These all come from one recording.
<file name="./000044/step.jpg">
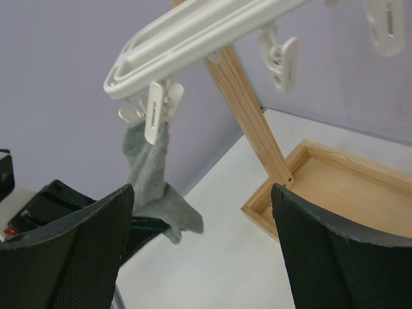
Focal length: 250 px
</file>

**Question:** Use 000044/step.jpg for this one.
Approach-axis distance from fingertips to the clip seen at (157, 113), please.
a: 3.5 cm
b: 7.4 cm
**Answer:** b

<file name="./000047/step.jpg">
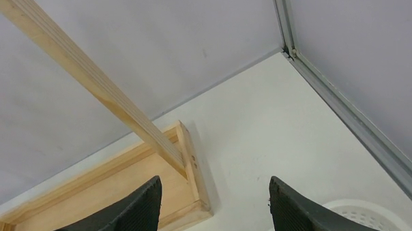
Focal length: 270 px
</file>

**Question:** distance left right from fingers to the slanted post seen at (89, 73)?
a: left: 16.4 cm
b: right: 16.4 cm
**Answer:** a

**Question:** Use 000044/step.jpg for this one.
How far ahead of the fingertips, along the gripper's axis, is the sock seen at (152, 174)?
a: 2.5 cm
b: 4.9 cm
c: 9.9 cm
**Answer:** b

